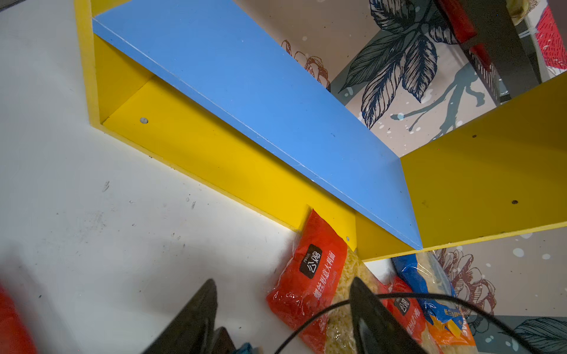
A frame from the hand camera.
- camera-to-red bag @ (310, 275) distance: 30.4 cm
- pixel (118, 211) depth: 23.1 cm
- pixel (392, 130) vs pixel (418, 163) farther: Pixel (392, 130)
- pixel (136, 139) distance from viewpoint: 26.6 cm
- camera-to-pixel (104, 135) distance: 25.4 cm
